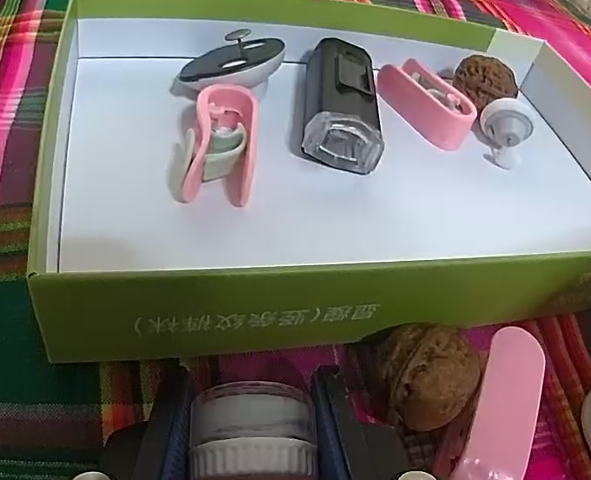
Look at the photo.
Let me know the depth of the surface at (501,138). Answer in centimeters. 22.4 centimetres
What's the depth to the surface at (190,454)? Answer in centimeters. 10.0 centimetres
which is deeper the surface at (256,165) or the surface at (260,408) The surface at (256,165)
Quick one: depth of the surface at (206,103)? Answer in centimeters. 17.3 centimetres
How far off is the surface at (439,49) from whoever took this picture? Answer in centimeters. 24.4 centimetres
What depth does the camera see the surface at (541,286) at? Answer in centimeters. 14.8 centimetres
